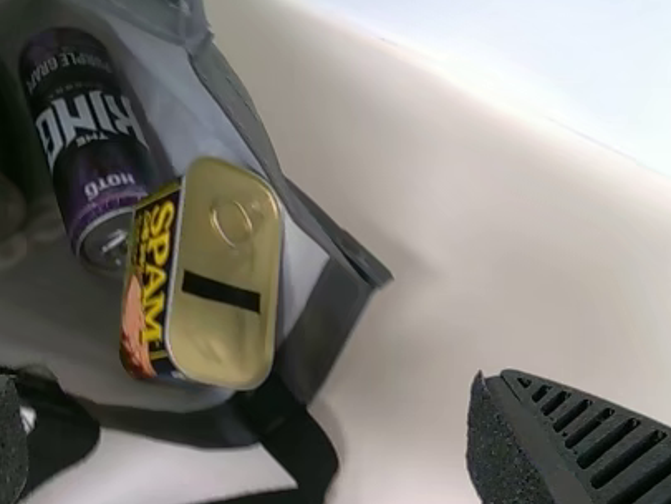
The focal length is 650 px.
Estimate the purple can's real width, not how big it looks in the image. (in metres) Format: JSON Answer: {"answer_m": 0.051}
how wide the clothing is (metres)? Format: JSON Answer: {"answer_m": null}
